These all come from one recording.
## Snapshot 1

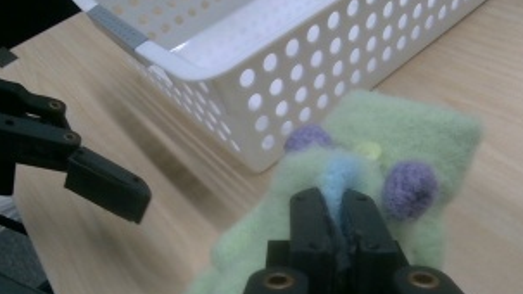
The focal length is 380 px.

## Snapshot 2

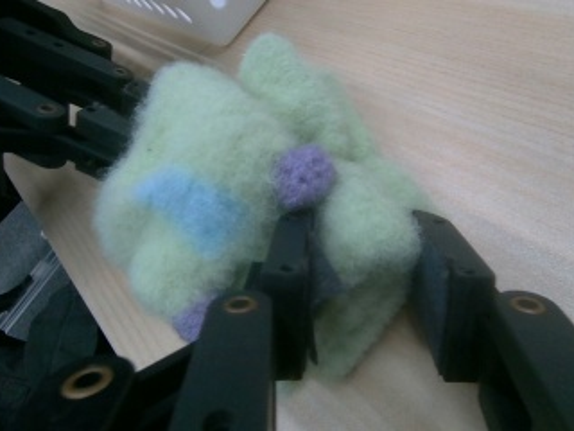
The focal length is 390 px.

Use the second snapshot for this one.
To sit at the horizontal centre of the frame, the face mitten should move right.
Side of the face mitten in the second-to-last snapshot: right.
